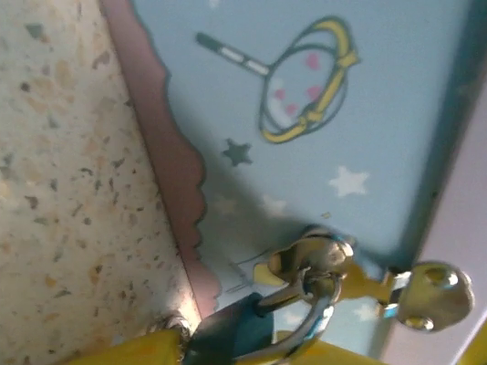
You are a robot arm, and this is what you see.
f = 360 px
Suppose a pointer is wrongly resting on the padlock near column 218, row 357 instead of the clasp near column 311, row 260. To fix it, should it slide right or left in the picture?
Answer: right
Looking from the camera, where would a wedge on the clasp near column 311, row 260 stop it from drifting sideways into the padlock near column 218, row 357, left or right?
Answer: left
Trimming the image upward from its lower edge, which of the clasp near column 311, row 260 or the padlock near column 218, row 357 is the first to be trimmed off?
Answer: the padlock
